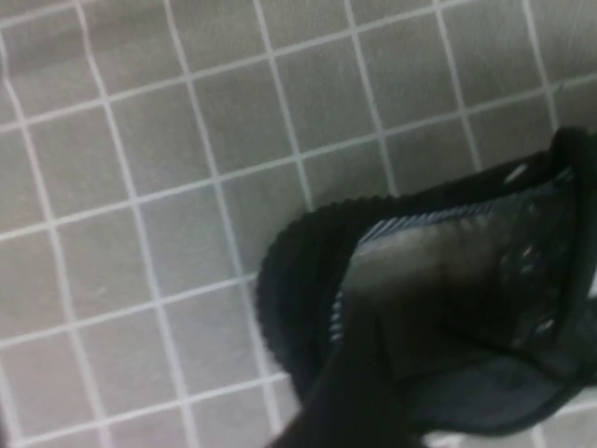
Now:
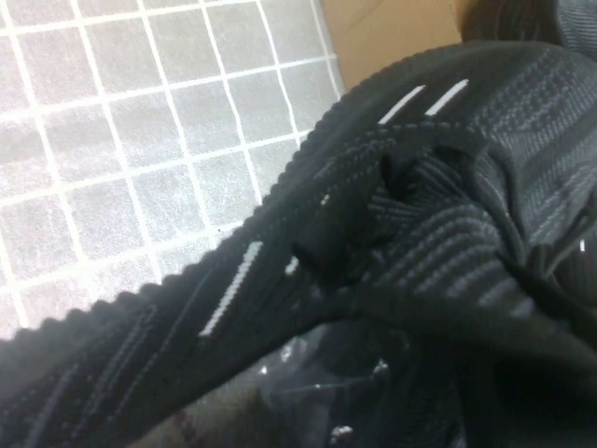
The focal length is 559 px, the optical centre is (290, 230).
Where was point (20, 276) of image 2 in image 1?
[305, 144]
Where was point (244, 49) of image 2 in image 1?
out of view
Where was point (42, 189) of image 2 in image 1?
[331, 32]
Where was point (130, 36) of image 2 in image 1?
out of view
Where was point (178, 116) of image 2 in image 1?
out of view
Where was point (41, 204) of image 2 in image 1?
[329, 53]
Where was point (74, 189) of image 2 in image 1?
[368, 31]
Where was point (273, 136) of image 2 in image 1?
out of view
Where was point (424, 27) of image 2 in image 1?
out of view
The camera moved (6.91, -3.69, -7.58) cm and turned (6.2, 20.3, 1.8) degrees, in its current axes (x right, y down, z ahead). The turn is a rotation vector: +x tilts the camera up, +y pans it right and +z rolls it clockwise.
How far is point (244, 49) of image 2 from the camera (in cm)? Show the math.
Same point in image 1: out of view, so can't triangulate
Depth by eye: about 38.1 cm
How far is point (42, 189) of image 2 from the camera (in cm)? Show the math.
Same point in image 1: (331, 32)
Lens distortion: small
With the camera's turn undone = (331, 32) rotated by (-6.2, -20.3, -1.8) degrees = (125, 94)
Disparity in y = 94 - 189 = -95 px
Pixels from centre = 94 - 230 = -136 px
Depth = (focal length * move down - pixels from centre * move ahead) / disparity = (559 * (-3.69) - (-136) * (-7.58)) / (-95) = (-2062.71 - 1030.88) / (-95) = -3093.59 / (-95) = 32.6 cm
